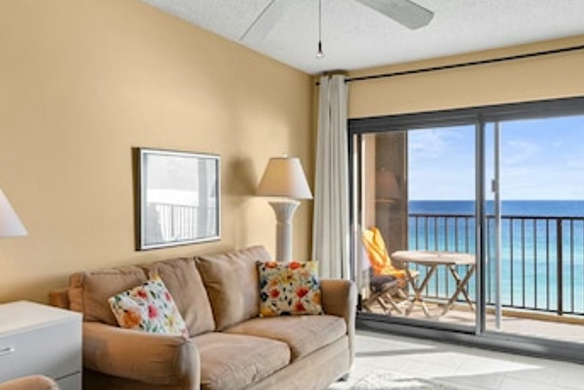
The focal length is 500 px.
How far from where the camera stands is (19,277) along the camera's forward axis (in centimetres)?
242

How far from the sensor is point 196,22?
11.6 ft

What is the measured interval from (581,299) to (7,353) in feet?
16.6

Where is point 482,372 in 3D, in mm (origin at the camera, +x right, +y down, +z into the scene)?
(1375, 1287, 3740)

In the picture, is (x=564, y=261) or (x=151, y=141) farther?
(x=564, y=261)

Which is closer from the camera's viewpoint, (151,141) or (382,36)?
(151,141)

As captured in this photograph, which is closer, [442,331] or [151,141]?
[151,141]

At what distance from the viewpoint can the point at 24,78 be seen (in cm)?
246

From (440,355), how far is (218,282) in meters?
2.03

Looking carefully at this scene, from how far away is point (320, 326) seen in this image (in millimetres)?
3166

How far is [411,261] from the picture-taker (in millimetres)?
5025

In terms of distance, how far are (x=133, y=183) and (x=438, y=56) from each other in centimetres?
290

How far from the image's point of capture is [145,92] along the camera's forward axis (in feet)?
10.4

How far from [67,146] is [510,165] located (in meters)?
3.53

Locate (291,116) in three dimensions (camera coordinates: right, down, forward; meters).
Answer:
(-0.02, -0.75, 4.75)

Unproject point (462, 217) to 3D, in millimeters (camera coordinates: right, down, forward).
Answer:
(1659, 224, 5034)

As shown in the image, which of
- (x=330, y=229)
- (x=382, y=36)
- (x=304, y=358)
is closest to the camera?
(x=304, y=358)

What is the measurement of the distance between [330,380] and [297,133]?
2.42 m

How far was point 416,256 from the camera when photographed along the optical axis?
504 centimetres

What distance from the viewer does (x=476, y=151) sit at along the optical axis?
4359mm

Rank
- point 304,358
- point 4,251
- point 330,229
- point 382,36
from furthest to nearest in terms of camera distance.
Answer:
1. point 330,229
2. point 382,36
3. point 304,358
4. point 4,251

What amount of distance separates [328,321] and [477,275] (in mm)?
1703

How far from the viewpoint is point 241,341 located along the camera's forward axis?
9.02 ft
